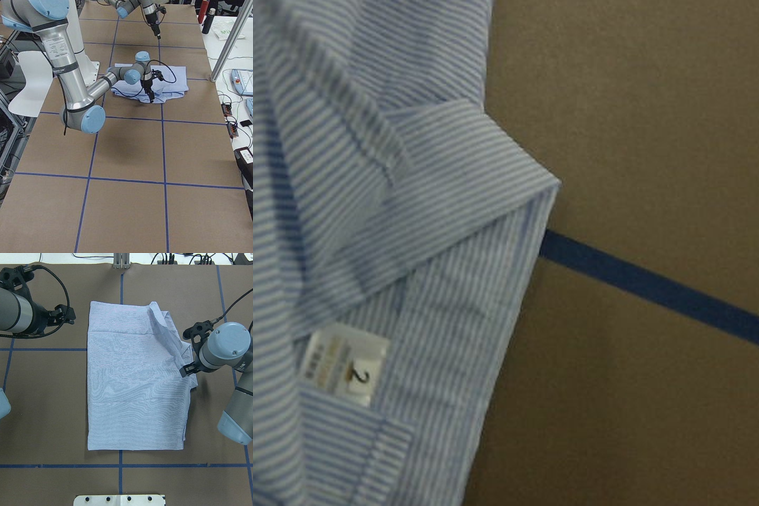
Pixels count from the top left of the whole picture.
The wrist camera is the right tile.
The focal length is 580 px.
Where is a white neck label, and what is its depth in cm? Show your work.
Position in the image: (346, 367)
Edge pixels: (306, 348), (380, 374)
Size in the image = √((380 − 306)² + (374 − 348)²) = 78 px
Physical size ≈ 2.4 cm
Depth = focal length × physical size / size in the image = 580 × 2.4 / 78 = 17.8 cm
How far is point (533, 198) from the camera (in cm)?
19.0
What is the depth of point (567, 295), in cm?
19.5
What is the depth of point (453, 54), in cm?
19.5
